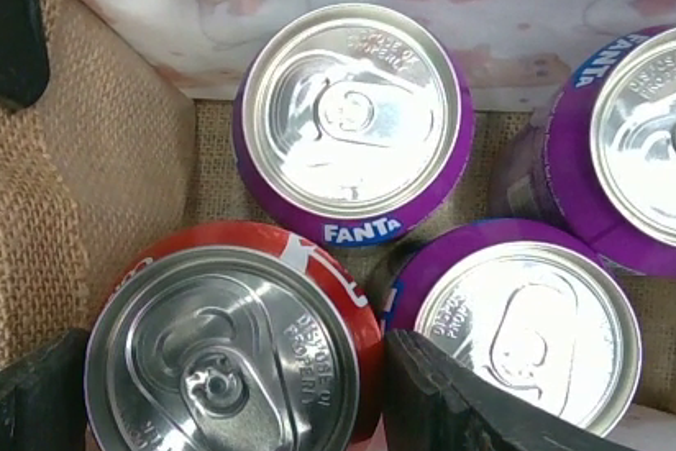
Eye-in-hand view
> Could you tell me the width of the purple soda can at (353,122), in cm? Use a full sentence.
The width across the purple soda can at (353,122) works out to 5.8 cm.
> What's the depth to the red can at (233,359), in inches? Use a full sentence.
Along the camera's viewing axis, the red can at (233,359) is 4.8 in out.
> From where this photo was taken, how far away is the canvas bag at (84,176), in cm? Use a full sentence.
Looking through the camera, the canvas bag at (84,176) is about 17.7 cm away.
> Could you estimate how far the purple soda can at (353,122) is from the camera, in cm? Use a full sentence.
The purple soda can at (353,122) sits 15.8 cm from the camera.
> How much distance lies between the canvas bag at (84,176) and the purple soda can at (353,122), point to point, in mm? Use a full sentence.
In the real scene, the canvas bag at (84,176) and the purple soda can at (353,122) are separated by 75 mm, point to point.
